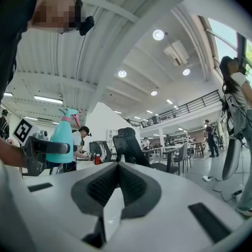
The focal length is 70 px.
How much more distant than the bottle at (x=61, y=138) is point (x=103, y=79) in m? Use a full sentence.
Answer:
From the camera, point (x=103, y=79) is more distant than the bottle at (x=61, y=138) by 1.46 meters.
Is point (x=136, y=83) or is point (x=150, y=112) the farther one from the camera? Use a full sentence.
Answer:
Of point (x=136, y=83) and point (x=150, y=112), the one sitting further away is point (x=150, y=112).
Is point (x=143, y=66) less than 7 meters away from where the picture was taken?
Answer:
yep
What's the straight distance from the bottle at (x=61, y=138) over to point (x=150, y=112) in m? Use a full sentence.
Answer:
A string stretched from the bottle at (x=61, y=138) to point (x=150, y=112) would measure 7.40 meters.
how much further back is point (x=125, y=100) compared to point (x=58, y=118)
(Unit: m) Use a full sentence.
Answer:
The depth offset of point (x=125, y=100) relative to point (x=58, y=118) is 2.81 meters.
